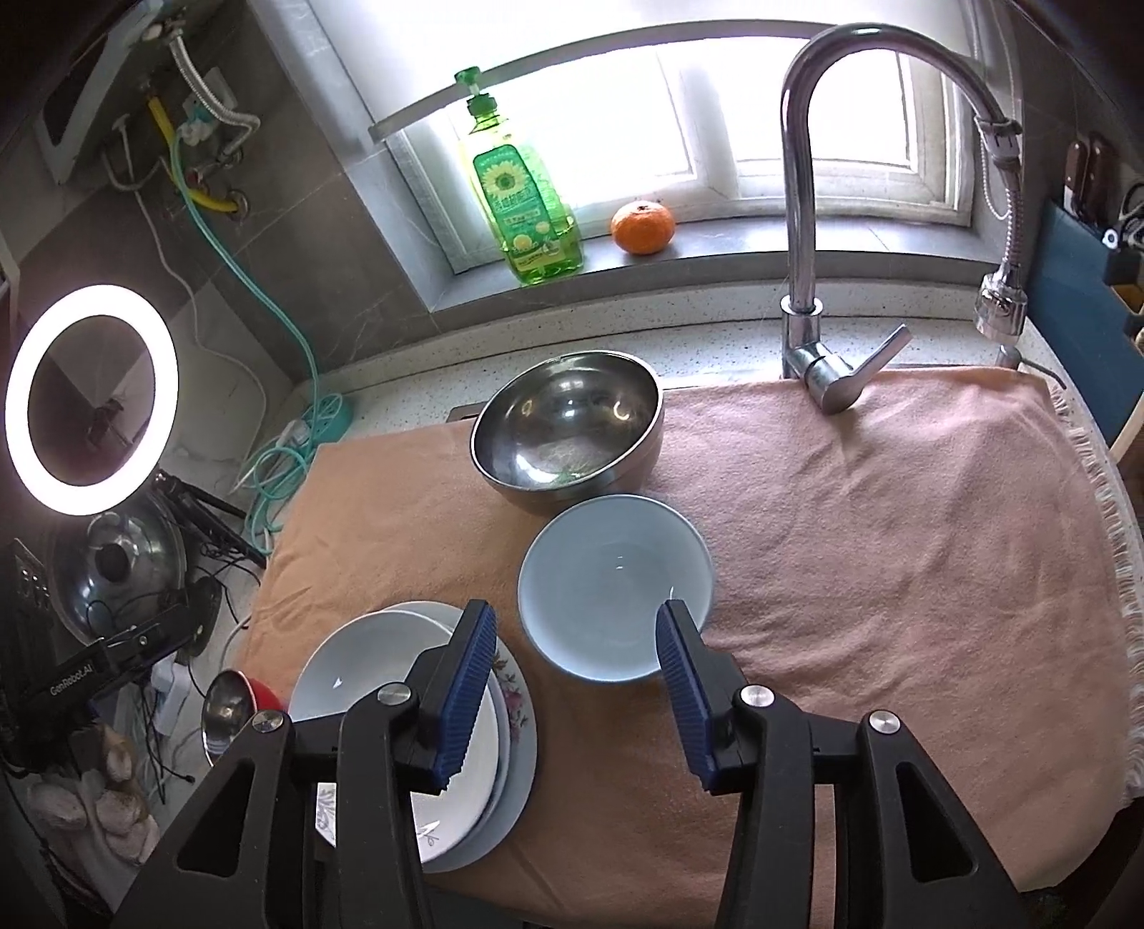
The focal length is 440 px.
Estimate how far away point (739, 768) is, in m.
0.063
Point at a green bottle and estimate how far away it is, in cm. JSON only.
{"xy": [534, 227], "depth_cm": 42.4}
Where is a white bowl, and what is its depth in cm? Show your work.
Pixel: (598, 572)
Opposite edges: (543, 654), (684, 519)
Size in pixels = sqrt((684 - 543)^2 + (654 - 519)^2) = 195 px
True size ≈ 11.1 cm
Depth = focal length * true size / size in pixels = 440 * 11.1 / 195 = 25.0 cm
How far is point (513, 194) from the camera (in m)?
0.388
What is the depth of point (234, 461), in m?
0.569
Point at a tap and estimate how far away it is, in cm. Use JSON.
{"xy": [831, 381], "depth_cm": 29.5}
